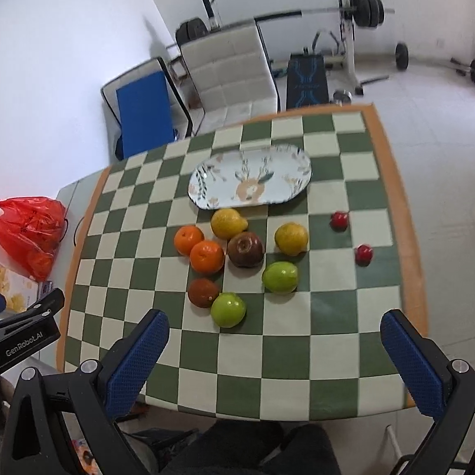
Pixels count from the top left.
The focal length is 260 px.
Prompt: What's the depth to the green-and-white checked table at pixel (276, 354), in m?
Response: 0.417m.

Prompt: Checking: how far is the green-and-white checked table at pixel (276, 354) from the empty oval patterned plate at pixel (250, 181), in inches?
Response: 14.7in.

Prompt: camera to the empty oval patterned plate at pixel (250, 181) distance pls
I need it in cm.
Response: 57.1cm.

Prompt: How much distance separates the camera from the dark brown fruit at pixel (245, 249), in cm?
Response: 45.2cm.

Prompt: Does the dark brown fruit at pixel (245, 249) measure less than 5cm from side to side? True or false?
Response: False.

